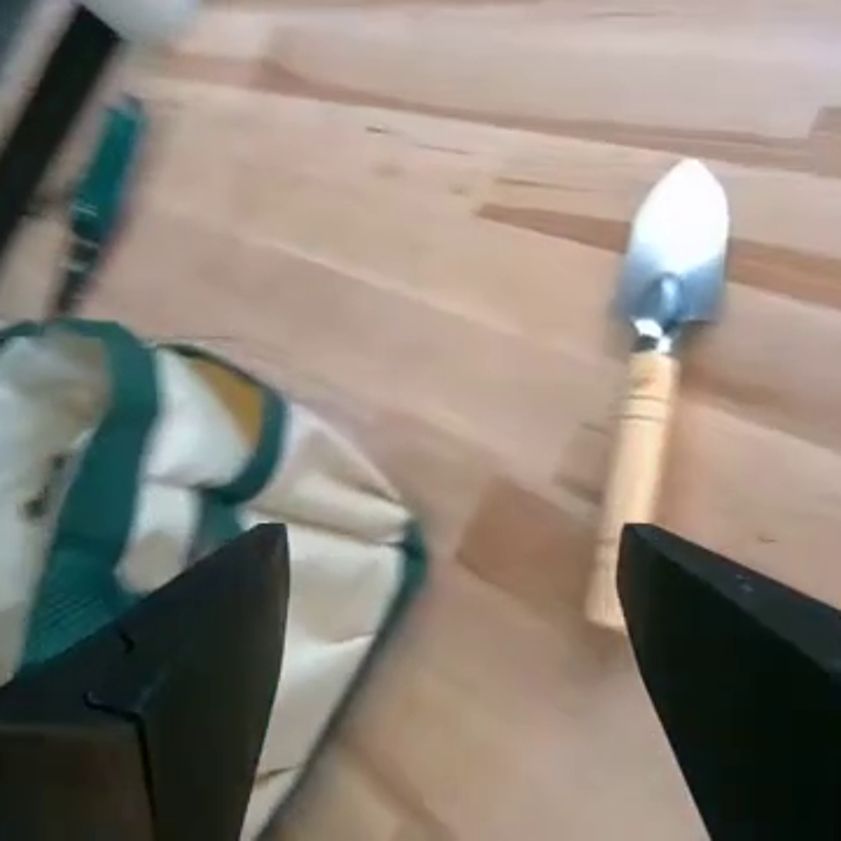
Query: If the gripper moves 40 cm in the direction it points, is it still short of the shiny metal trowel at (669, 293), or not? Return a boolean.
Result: False
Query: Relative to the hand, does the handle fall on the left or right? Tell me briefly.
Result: Looks like right.
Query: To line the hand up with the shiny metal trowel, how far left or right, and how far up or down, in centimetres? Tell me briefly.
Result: I'd say 8.6 cm right and 0.3 cm up.
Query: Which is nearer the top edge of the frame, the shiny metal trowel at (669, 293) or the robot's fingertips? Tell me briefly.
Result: The shiny metal trowel at (669, 293) is closer to the top edge than the robot's fingertips.
